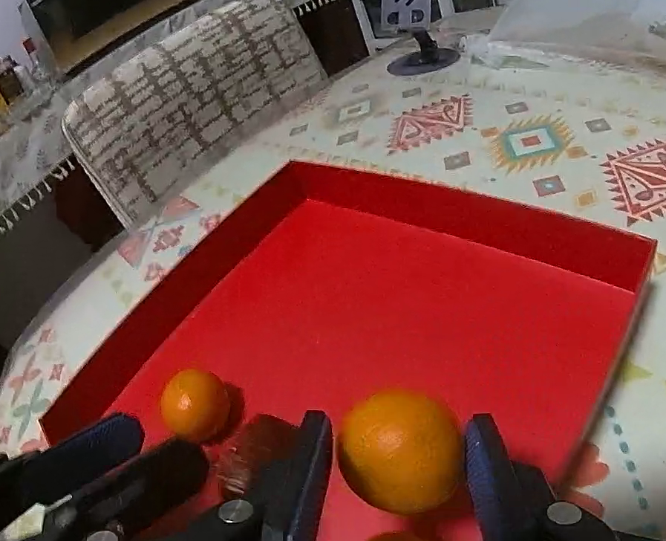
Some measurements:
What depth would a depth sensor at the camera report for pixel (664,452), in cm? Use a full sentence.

The camera is separated from pixel (664,452) by 12.7 centimeters.

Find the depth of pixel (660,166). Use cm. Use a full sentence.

The distance from the camera to pixel (660,166) is 23.3 centimeters.

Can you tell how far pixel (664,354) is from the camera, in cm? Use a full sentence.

From where the picture was taken, pixel (664,354) is about 15.4 centimeters away.

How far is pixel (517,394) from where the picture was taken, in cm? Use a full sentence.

The depth of pixel (517,394) is 16.8 centimeters.

